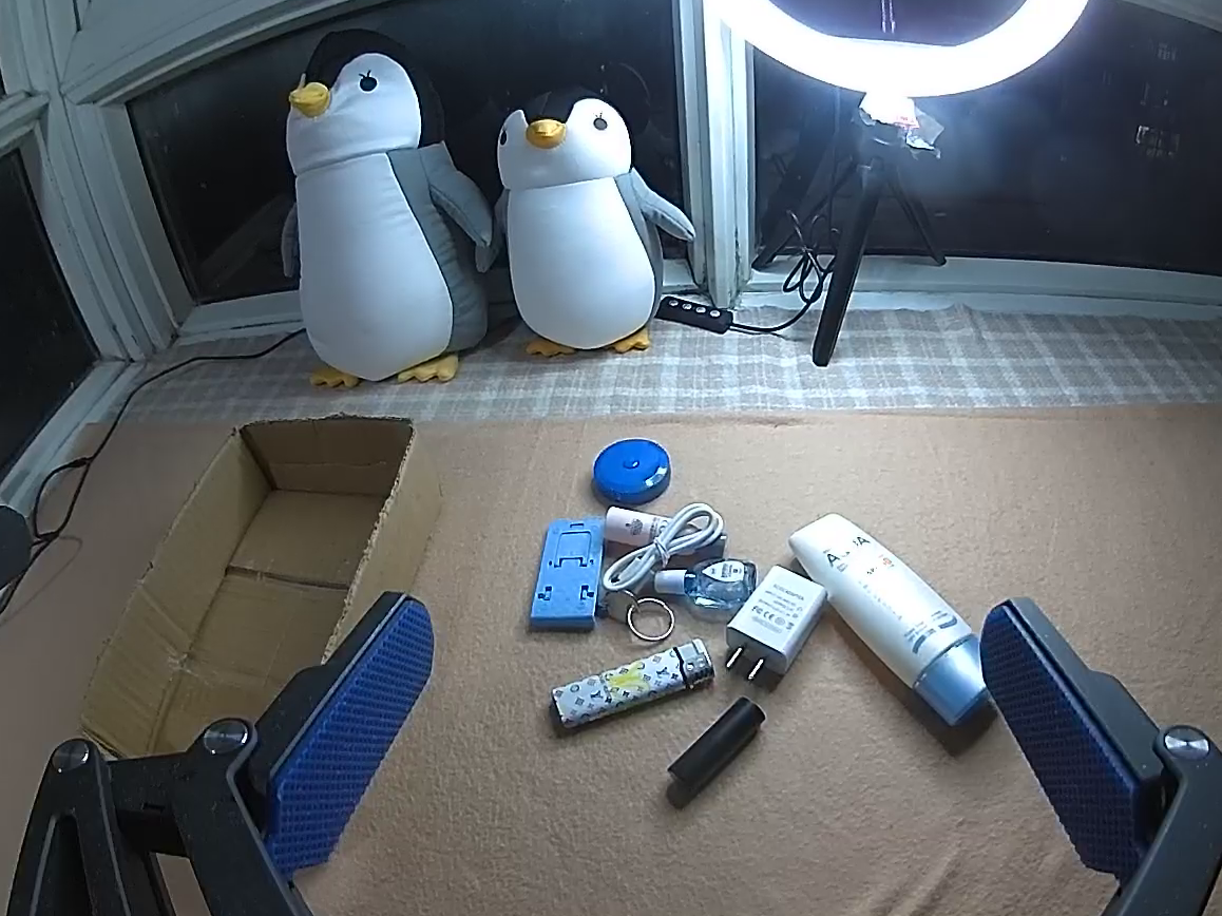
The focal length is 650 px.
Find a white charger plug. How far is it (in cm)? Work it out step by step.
Position in the image: (777, 616)
Edges: (741, 674), (801, 576)
Size in pixels = √((801 − 741)² + (674 − 576)²) = 115 px
Real size ≈ 6.0 cm
Distance from the camera = focal length × real size ÷ size in pixels = 650 × 6.0 ÷ 115 = 33.9 cm
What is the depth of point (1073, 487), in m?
0.396
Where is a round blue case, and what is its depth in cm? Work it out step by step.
Position in the image: (633, 473)
Edges: (592, 473), (671, 473)
Size in pixels = 671 − 592 = 79 px
Real size ≈ 5.1 cm
Distance from the camera = focal length × real size ÷ size in pixels = 650 × 5.1 ÷ 79 = 42.0 cm
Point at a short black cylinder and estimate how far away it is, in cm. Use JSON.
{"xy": [715, 751], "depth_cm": 27.0}
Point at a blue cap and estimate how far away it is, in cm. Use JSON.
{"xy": [951, 683], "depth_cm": 27.4}
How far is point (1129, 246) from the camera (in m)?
0.584
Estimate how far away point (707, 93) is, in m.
0.462
